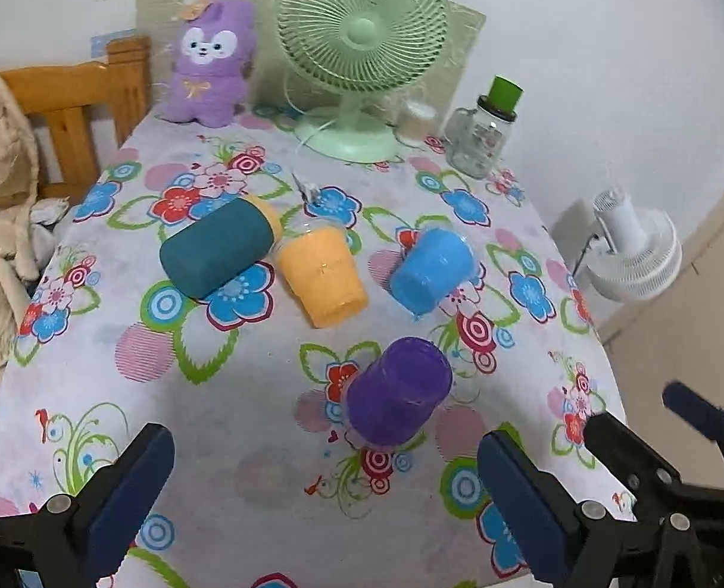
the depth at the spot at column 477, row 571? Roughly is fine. about 23 centimetres
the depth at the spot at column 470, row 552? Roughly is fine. about 24 centimetres
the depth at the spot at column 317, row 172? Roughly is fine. about 50 centimetres
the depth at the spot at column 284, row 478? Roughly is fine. about 24 centimetres
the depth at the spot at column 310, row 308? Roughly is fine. about 31 centimetres
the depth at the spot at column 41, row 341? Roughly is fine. about 24 centimetres
